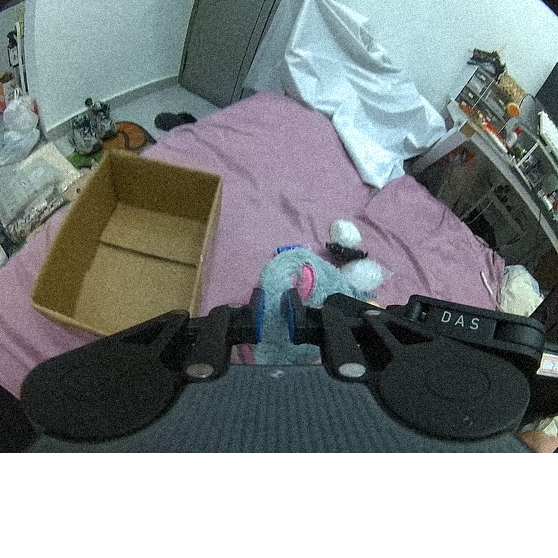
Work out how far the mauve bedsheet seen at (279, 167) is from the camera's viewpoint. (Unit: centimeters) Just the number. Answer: 45.5
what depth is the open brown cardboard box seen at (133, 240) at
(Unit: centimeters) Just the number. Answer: 29.1
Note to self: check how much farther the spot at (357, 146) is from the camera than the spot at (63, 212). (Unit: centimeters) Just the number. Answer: 28.8
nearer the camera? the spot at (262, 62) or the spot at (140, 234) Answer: spot at (140, 234)
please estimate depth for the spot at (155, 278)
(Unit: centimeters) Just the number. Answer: 28.0
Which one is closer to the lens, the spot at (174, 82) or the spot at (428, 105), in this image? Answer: spot at (428, 105)
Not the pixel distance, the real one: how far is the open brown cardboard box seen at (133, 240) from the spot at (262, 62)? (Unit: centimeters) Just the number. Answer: 70.6
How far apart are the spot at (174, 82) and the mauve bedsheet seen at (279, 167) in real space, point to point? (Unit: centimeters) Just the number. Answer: 134.1
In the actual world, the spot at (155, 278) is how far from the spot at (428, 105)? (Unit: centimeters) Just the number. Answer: 81.3
